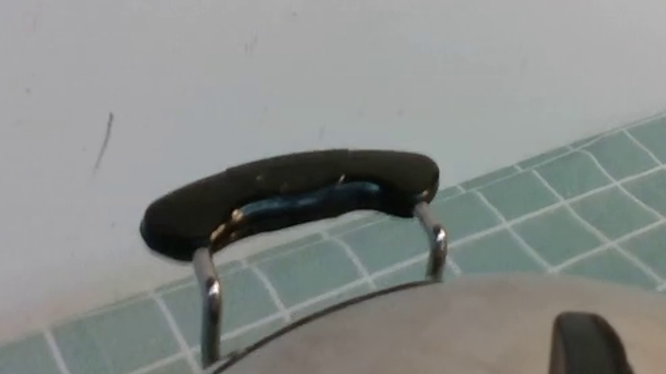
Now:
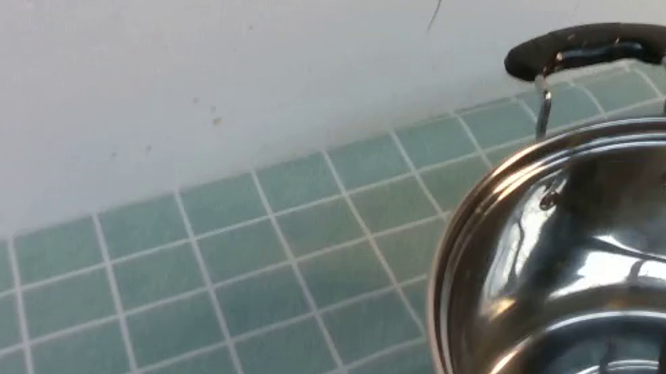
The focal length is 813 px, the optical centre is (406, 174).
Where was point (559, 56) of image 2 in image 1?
[239, 212]
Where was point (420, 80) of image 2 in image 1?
[86, 248]
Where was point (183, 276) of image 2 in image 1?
out of view
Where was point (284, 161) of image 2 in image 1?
out of view
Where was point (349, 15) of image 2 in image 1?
out of view
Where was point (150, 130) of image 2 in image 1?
out of view
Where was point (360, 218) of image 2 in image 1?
out of view
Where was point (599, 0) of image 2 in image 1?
[349, 125]
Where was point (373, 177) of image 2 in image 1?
out of view
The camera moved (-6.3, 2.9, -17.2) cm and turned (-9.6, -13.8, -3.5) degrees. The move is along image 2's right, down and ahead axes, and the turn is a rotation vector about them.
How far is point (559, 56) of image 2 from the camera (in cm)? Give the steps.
In image 1: (239, 212)
Lens distortion: small
Without the rotation = (239, 212) rotated by (9.6, 13.8, 3.5) degrees = (439, 71)
Disparity in x = 439 - 559 = -120 px
Pixels from centre = 439 - 406 = 33 px
Depth = (focal length * move right - pixels from centre * move ahead) / disparity = (813 * (-6.3) - 33 * (-17.2)) / (-120) = (-5121.9 - (-567.6)) / (-120) = -4554.3 / (-120) = 38.0 cm
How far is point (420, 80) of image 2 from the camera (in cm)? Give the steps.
In image 1: (86, 248)
Lens distortion: small
Without the rotation = (86, 248) rotated by (9.6, 13.8, 3.5) degrees = (297, 98)
Disparity in x = 297 - 420 = -123 px
Pixels from centre = 297 - 406 = -109 px
Depth = (focal length * move right - pixels from centre * move ahead) / disparity = (813 * (-6.3) - (-109) * (-17.2)) / (-123) = (-5121.9 - 1874.8) / (-123) = -6996.7 / (-123) = 56.9 cm
